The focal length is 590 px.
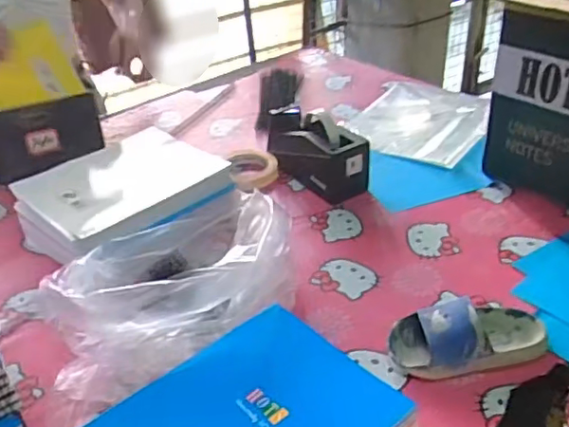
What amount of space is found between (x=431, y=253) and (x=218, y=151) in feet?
1.590

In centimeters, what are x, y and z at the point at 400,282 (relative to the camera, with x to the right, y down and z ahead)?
(15.6, 9.2, 79.7)

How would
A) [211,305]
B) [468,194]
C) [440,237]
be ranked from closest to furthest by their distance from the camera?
[211,305], [440,237], [468,194]

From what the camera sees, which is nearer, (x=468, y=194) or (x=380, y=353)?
(x=380, y=353)

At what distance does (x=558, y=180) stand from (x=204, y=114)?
2.354 ft

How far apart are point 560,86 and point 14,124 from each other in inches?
35.61

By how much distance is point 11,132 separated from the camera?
106.8 centimetres

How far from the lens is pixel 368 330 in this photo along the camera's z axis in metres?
0.730

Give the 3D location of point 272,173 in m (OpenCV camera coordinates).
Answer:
(-0.020, -0.069, 1.025)

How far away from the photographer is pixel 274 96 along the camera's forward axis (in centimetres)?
131.6

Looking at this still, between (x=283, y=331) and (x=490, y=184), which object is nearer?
(x=283, y=331)

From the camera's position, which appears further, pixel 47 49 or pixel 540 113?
pixel 47 49

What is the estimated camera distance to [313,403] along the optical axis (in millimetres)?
555

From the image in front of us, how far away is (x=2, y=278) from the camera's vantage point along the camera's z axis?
0.845m

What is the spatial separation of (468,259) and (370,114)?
503mm

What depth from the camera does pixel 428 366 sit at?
0.636m

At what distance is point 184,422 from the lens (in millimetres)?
554

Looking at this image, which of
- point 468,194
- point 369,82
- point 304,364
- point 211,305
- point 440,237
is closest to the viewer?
point 304,364

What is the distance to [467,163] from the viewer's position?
1047 millimetres

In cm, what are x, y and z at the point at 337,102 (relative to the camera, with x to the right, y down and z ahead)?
(11.5, -24.3, 129.7)

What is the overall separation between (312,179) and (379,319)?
0.320m

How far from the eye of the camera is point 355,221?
916 millimetres

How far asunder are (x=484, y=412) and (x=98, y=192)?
22.90 inches
